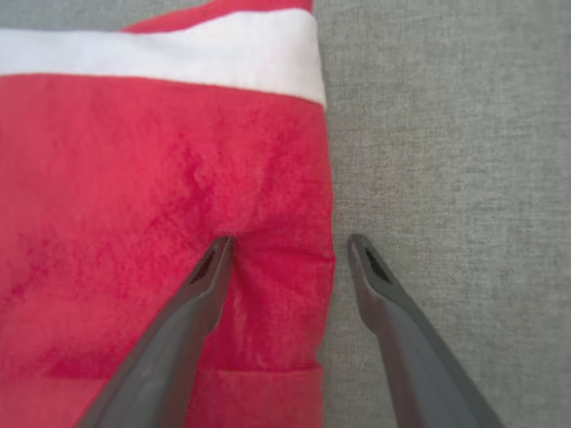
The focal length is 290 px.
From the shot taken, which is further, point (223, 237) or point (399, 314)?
point (223, 237)

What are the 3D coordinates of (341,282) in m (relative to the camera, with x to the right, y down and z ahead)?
(0.019, 0.023, 0.096)

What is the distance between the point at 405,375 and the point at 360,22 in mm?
108

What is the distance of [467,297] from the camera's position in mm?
84

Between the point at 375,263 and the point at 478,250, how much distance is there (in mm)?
31

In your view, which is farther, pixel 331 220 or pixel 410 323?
pixel 331 220

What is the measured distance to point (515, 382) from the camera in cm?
7.9

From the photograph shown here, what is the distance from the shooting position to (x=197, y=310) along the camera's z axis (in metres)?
0.078

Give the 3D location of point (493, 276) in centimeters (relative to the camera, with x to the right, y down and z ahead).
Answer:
(6.3, 1.9, 8.2)

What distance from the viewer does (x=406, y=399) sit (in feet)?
0.190

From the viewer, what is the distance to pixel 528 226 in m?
0.080

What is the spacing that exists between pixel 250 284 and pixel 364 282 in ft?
0.133

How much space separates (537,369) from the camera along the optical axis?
0.078m

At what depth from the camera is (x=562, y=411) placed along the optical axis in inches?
2.95

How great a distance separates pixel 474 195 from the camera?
0.279ft

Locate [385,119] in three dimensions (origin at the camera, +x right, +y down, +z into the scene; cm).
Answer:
(3.2, -3.0, 9.5)

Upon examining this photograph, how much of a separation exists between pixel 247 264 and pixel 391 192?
0.180 feet

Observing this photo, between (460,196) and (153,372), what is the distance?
94 mm

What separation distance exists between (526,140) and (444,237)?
0.036 m

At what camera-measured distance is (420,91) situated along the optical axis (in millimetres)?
92

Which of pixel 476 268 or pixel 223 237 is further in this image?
pixel 223 237
